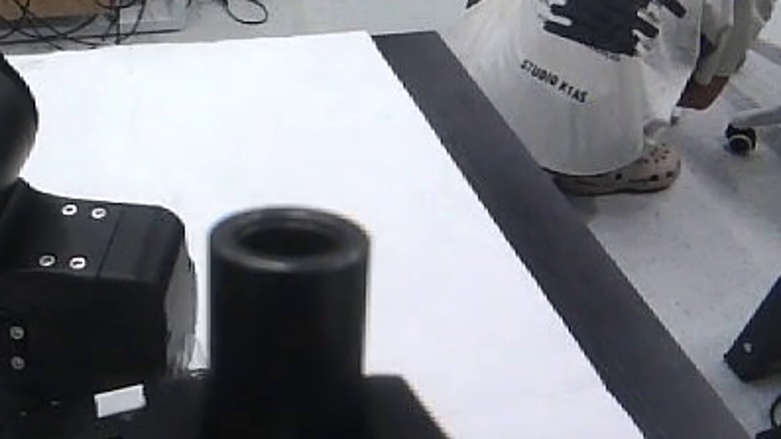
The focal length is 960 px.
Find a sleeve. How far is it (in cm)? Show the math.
Location: (288, 341)
Opposite edges: (210, 372), (360, 377)
Span in pixels = sqrt((360 - 210)**2 + (377 - 372)**2) = 150 px
True span ~ 1.7 cm
Distance = focal length * true span / span in pixels = 960 * 1.7 / 150 = 10.9 cm
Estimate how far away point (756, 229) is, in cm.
193.7
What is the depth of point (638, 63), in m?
1.551
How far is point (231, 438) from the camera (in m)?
0.106
